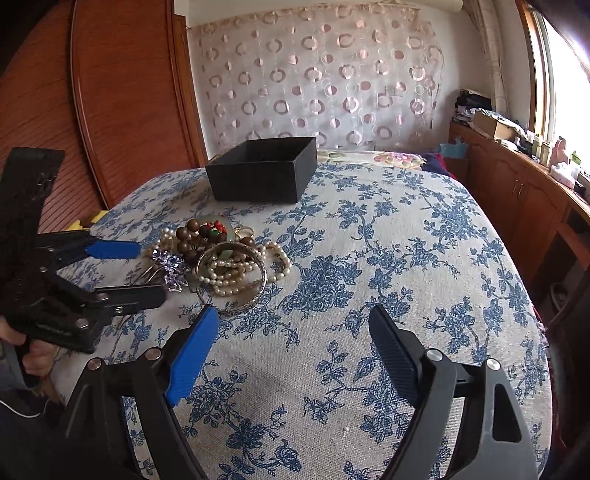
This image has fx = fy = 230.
I want to know how far pixel (224, 206) is from the patterned curtain at (313, 74). Measure in centimetres. Tell me briefly.
=> 197.7 cm
Out of the patterned curtain at (313, 74) and pixel (338, 141), which is closer in? Tell me briefly.
=> Going with the patterned curtain at (313, 74).
How far into the scene is pixel (298, 335), counting from the camera (centimetres)? Tell me briefly.
=> Maybe 14.9 cm.
How far apart, point to point, are pixel (298, 335) and pixel (369, 347) (centimetres)? Tell me briefly.
=> Around 4.9 cm, point to point.
Pixel (135, 217) nearer to the lens than pixel (267, 173)?
=> no
Is pixel (224, 206) nearer the camera than pixel (369, 347) is?
=> no
does pixel (360, 374) sit further than 6 cm away from the lens
=> yes
Measure how far pixel (338, 141) and pixel (360, 374) are from each other. Measure in centimetres. Answer in a sentence.
=> That's roughly 217.4 cm.
